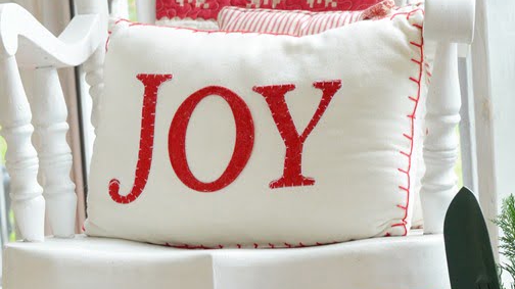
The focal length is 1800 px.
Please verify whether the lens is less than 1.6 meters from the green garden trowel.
nope
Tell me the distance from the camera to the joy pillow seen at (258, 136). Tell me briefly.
I'd say 2.28 meters.
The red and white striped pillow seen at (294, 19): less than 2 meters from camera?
nope
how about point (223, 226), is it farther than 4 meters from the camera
nope
